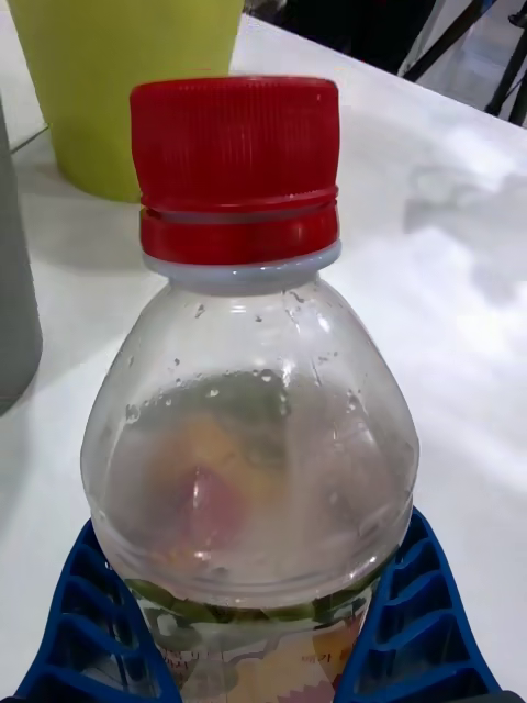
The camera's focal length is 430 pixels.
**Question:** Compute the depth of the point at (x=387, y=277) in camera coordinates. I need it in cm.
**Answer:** 44.7

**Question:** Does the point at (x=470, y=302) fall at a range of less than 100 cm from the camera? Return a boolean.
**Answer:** True

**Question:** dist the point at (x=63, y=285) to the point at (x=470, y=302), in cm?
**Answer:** 39.6

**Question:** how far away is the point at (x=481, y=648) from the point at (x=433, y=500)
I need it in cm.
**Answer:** 9.3

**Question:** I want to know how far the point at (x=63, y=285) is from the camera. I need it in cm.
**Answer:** 36.1

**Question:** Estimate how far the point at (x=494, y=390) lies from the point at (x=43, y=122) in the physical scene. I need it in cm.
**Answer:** 53.7

